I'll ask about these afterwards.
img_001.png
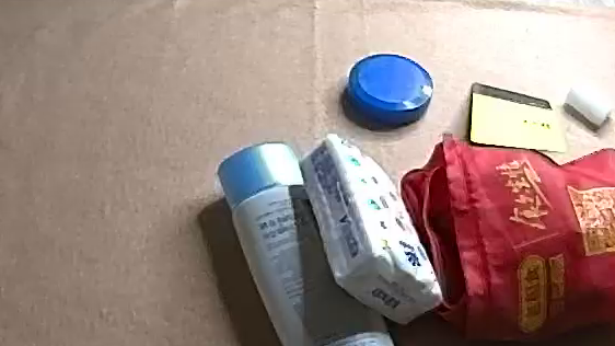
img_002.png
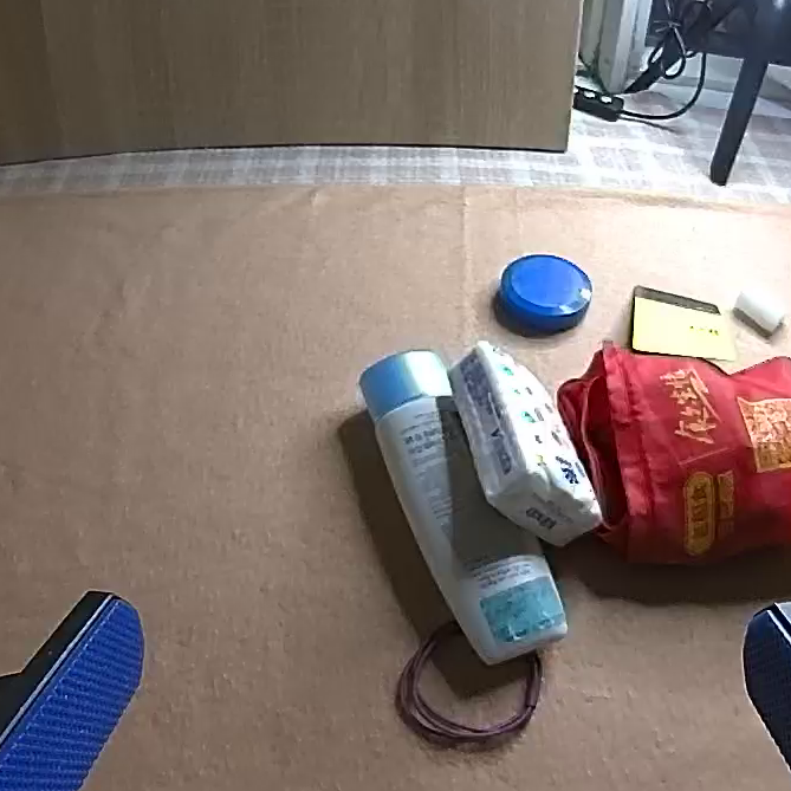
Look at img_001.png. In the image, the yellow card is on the right.
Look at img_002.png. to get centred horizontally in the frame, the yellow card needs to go left.
